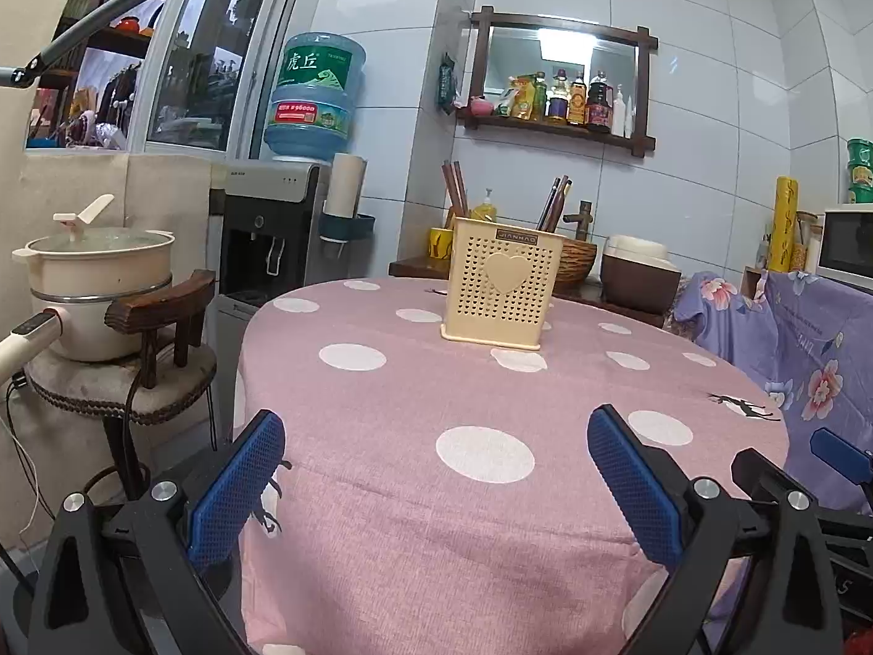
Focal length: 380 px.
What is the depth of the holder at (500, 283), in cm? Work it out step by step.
True size ≈ 13.2 cm
Edge pixels: (449, 277), (551, 292)
Apparent size = sqrt((551 - 449)^2 + (292 - 277)^2) = 103 px
Depth = focal length * true size / apparent size = 380 * 13.2 / 103 = 48.7 cm
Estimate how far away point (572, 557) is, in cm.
15.9
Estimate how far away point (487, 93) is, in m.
1.342
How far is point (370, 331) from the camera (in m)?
0.471
